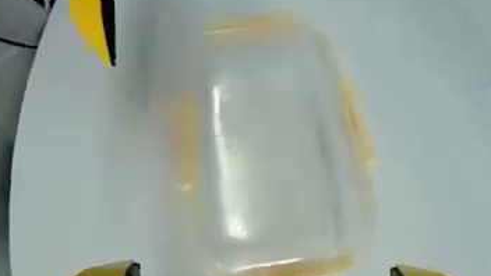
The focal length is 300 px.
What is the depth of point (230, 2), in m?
0.317
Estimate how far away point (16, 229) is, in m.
0.206
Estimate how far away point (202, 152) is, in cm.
24.8
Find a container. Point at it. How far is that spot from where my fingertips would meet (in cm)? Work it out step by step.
Where the fingertips would meet: pixel (284, 260), depth: about 12.8 cm
Container: pixel (271, 141), depth: about 25.6 cm
Forward = object depth - fingertip depth = 25.6 - 12.8 = 12.8 cm
Right of the fingertips: about -0.1 cm
Down from the fingertips: about -5.4 cm
Straight-line distance = sqrt(forward^2 + right^2 + down^2) = sqrt(12.8^2 + (-0.1)^2 + (-5.4)^2) = 13.9 cm
